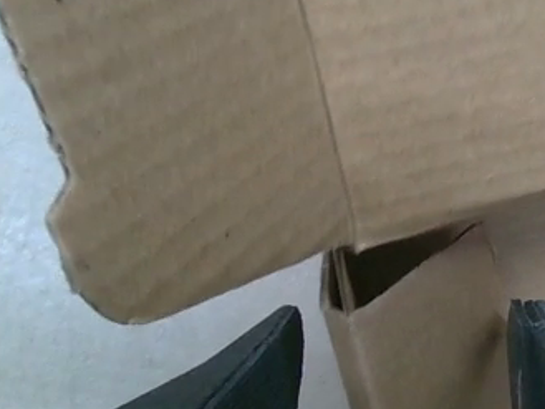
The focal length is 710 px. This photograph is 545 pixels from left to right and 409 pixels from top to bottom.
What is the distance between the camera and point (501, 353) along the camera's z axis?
0.149 m

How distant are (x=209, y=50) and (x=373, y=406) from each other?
6.4 centimetres

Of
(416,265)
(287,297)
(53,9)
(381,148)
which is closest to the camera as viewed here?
(53,9)

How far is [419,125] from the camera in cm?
10.8

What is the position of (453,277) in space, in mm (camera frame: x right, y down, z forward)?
(35, 14, 135)

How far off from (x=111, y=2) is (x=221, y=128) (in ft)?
0.066

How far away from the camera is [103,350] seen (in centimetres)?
21.3

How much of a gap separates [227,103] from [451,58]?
0.034 meters

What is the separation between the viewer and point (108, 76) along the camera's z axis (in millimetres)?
90

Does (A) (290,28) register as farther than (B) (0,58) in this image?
No

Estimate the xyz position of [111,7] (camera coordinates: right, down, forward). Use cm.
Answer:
(-1.8, -2.3, 9.0)

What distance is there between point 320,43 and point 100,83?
0.105ft

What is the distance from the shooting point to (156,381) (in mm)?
211

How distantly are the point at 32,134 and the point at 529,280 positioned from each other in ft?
0.473

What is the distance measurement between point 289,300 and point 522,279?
0.228ft

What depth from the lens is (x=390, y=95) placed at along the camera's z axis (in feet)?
0.351

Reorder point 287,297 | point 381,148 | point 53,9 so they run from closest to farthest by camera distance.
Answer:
point 53,9, point 381,148, point 287,297

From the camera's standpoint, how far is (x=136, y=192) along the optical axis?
9.4cm

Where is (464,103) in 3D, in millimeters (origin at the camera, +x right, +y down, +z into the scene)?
(29, -16, 107)

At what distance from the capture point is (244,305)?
211 millimetres

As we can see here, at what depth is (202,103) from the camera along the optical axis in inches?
3.82

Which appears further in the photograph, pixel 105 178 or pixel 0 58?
pixel 0 58
